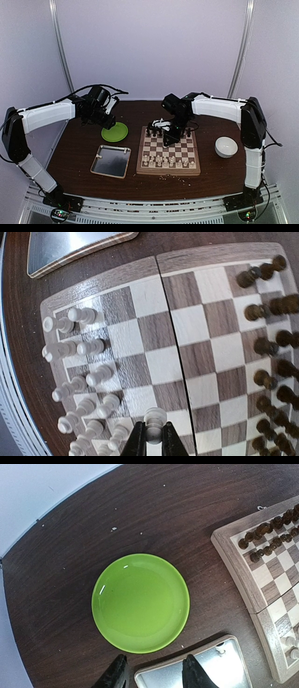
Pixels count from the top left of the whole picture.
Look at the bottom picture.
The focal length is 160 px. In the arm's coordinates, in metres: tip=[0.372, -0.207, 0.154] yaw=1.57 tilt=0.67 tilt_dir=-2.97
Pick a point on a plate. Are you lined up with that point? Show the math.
Plate: at (140, 604)
Where the gripper would land if lowered straight down: (167, 638)
Offset right in the image ≈ -0.042 m
Offset up in the image ≈ 0.050 m
Image right, in the arm's axes = (cos(yaw), sin(yaw)) = (cos(1.57), sin(1.57)) = (0.001, 1.000)
Image up, in the arm's axes = (-sin(yaw), cos(yaw)) = (-1.000, 0.001)
Move = offset right × image right + offset up × image up = -0.042 × (0.001, 1.000) + 0.050 × (-1.000, 0.001) = (-0.050, -0.042) m
New position = tip + move = (0.372, -0.207) + (-0.050, -0.042) = (0.322, -0.249) m
Length of the move = √((-0.050)² + (-0.042)²) = 0.065 m
Lined up (within 0.02 m)? 0.065 ≥ 0.02, so no
